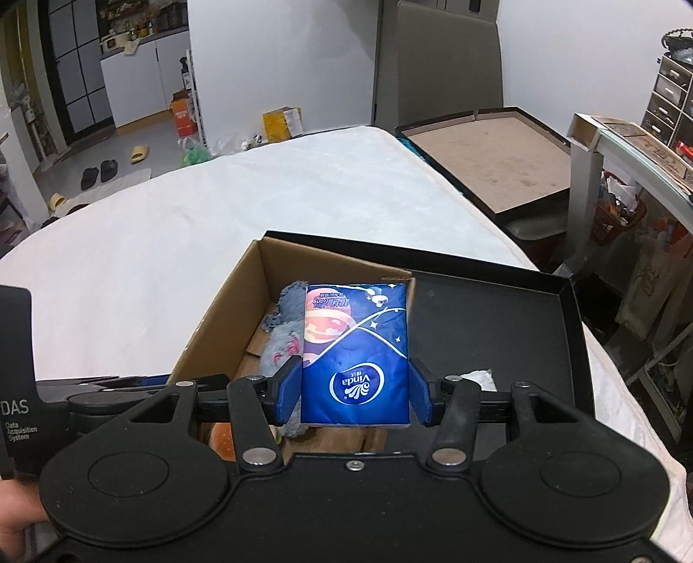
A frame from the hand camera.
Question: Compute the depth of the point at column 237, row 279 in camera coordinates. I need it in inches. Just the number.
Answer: 10.4

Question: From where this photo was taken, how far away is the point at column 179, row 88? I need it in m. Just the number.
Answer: 1.858

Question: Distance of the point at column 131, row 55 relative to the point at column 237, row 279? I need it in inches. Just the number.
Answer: 102.5

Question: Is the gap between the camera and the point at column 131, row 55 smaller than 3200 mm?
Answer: yes

